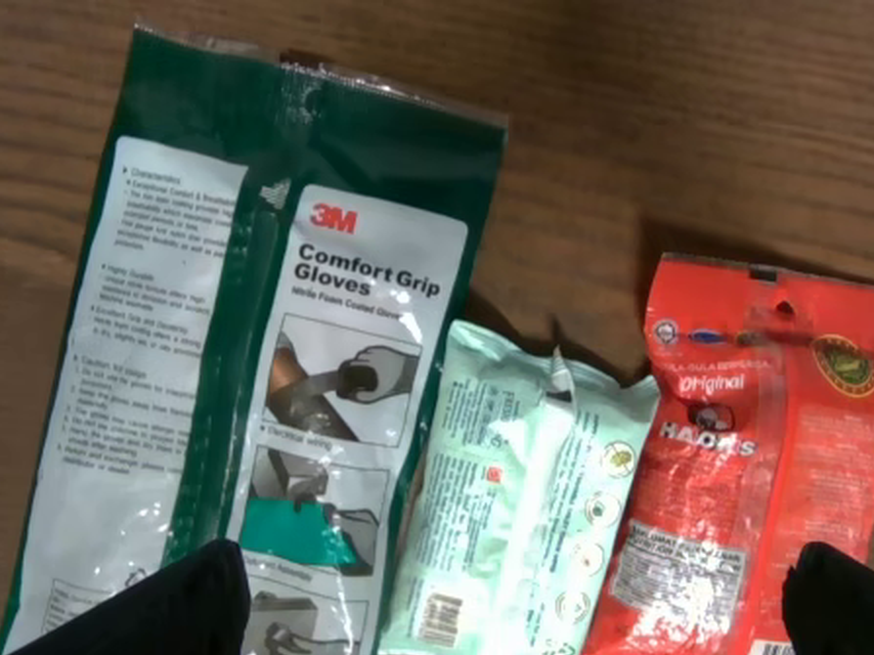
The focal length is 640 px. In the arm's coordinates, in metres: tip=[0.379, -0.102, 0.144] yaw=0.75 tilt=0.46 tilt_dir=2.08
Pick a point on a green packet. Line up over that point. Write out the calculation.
Green packet: at (540, 427)
Spot straight below the gripper: (464, 444)
Offset right in the image ≈ 0.027 m
Offset up in the image ≈ 0.007 m
Image right, in the arm's axes = (cos(yaw), sin(yaw)) = (cos(0.75), sin(0.75)) = (0.732, 0.682)
Image up, in the arm's axes = (-sin(yaw), cos(yaw)) = (-0.682, 0.732)
Move = offset right * image right + offset up * image up = 0.027 * (0.732, 0.682) + 0.007 * (-0.682, 0.732) = (0.015, 0.024) m
New position = tip + move = (0.379, -0.102) + (0.015, 0.024) = (0.394, -0.078) m
Length of the move = sqrt(0.015^2 + 0.024^2) = 0.028 m
Already lined up (within 0.02 m)? 0.028 >= 0.02, so no
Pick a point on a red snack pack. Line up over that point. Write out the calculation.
Red snack pack: at (779, 345)
Spot straight below the gripper: (464, 444)
Offset right in the image ≈ 0.115 m
Offset up in the image ≈ 0.037 m
Image right, in the arm's axes = (cos(yaw), sin(yaw)) = (cos(0.75), sin(0.75)) = (0.732, 0.682)
Image up, in the arm's axes = (-sin(yaw), cos(yaw)) = (-0.682, 0.732)
Move = offset right * image right + offset up * image up = 0.115 * (0.732, 0.682) + 0.037 * (-0.682, 0.732) = (0.059, 0.106) m
New position = tip + move = (0.379, -0.102) + (0.059, 0.106) = (0.438, 0.004) m
Length of the move = sqrt(0.059^2 + 0.106^2) = 0.121 m
Already lined up (within 0.02 m)? 0.121 >= 0.02, so no
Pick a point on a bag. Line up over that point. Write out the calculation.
Bag: at (298, 182)
Spot straight below the gripper: (464, 444)
Offset right in the image ≈ -0.061 m
Offset up in the image ≈ 0.092 m
Image right, in the arm's axes = (cos(yaw), sin(yaw)) = (cos(0.75), sin(0.75)) = (0.732, 0.682)
Image up, in the arm's axes = (-sin(yaw), cos(yaw)) = (-0.682, 0.732)
Move = offset right * image right + offset up * image up = -0.061 * (0.732, 0.682) + 0.092 * (-0.682, 0.732) = (-0.107, 0.026) m
New position = tip + move = (0.379, -0.102) + (-0.107, 0.026) = (0.272, -0.076) m
Length of the move = sqrt((-0.107)^2 + 0.026^2) = 0.110 m
Already lined up (within 0.02 m)? 0.110 >= 0.02, so no
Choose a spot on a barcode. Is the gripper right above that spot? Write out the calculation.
Barcode: at (440, 616)
Spot straight below the gripper: (464, 444)
Offset right in the image ≈ -0.008 m
Offset up in the image ≈ -0.064 m
Image right, in the arm's axes = (cos(yaw), sin(yaw)) = (cos(0.75), sin(0.75)) = (0.732, 0.682)
Image up, in the arm's axes = (-sin(yaw), cos(yaw)) = (-0.682, 0.732)
Move = offset right * image right + offset up * image up = -0.008 * (0.732, 0.682) + (-0.064) * (-0.682, 0.732) = (0.038, -0.052) m
New position = tip + move = (0.379, -0.102) + (0.038, -0.052) = (0.417, -0.154) m
Length of the move = sqrt(0.038^2 + (-0.052)^2) = 0.064 m
Lined up (within 0.02 m)? 0.064 >= 0.02, so no
